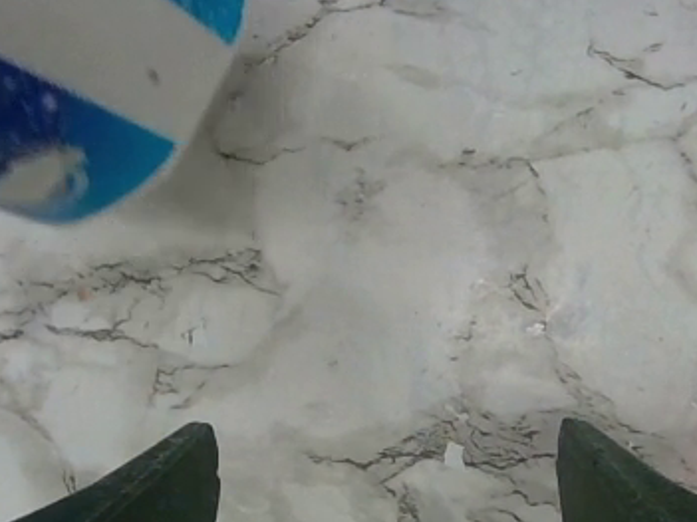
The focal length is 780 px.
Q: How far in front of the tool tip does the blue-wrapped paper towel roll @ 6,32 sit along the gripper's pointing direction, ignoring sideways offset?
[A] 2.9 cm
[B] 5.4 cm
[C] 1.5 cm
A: B
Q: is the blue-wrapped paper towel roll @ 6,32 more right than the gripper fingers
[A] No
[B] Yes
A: A
